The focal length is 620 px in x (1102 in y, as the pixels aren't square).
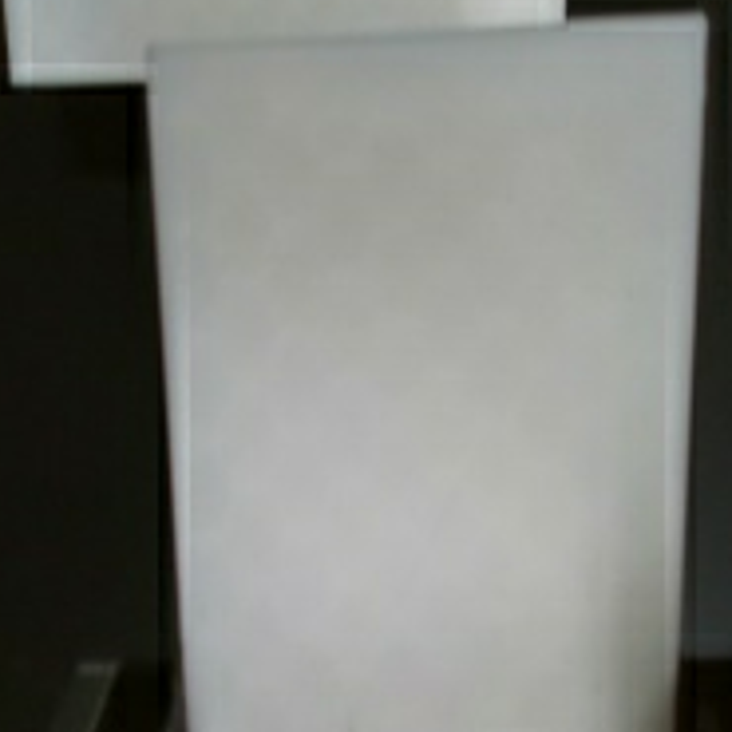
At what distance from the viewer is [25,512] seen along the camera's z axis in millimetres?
244

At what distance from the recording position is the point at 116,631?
251 millimetres

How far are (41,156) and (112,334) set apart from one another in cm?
4.2

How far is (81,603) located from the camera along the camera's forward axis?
9.81 inches

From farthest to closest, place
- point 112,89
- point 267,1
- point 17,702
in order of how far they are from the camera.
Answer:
point 17,702
point 112,89
point 267,1

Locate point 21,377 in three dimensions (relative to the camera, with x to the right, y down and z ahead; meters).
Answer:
(-0.128, 0.003, 0.237)

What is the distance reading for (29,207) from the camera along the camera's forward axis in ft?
0.754

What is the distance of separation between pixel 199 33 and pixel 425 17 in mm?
70

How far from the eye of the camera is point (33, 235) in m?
0.231

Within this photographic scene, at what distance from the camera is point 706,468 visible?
0.805ft

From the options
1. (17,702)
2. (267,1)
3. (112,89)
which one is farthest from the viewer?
(17,702)

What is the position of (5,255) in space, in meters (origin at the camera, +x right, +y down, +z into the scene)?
(-0.130, -0.023, 0.232)

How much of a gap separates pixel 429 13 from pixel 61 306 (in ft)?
0.479

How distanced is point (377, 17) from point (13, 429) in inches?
6.35

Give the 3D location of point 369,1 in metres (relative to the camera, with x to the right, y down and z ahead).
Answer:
(0.001, -0.063, 0.194)

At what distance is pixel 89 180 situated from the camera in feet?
0.751

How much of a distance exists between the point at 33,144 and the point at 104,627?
0.348 ft

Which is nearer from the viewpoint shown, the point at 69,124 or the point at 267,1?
the point at 267,1

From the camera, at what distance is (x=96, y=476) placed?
0.243 m

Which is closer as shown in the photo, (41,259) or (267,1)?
(267,1)

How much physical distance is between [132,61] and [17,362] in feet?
0.287

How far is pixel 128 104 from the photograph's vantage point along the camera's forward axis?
22.6 centimetres
